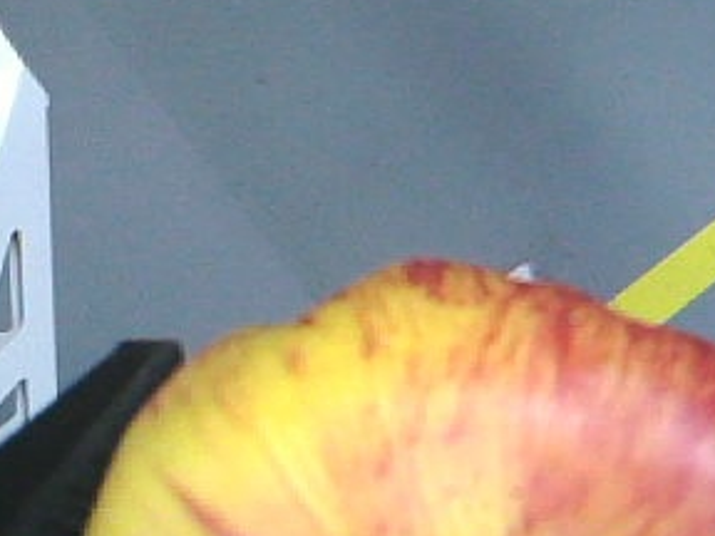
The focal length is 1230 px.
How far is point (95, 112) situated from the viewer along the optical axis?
153.0 cm

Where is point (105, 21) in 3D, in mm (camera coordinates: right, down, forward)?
(-322, -320, 1613)

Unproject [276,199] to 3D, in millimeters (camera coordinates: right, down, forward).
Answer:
(-89, -77, 1391)

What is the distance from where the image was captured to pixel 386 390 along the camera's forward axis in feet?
0.302

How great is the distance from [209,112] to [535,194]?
418 millimetres

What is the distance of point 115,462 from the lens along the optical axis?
9.7cm

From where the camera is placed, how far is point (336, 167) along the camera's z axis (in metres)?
1.396

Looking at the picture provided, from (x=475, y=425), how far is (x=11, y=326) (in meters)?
0.455

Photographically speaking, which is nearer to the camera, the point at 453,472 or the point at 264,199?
the point at 453,472

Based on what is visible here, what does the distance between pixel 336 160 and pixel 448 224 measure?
0.539ft

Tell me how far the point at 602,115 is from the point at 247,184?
1.335 ft

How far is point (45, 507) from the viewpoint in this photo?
90 mm

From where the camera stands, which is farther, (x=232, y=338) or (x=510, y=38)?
(x=510, y=38)

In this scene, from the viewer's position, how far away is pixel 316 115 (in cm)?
144.2

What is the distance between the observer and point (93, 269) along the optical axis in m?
1.402

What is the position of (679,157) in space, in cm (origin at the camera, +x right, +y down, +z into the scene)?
(34.4, -11.7, 129.0)

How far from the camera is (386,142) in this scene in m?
1.396

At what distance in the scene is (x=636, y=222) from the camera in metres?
1.262

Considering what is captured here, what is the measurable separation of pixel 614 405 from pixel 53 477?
40mm
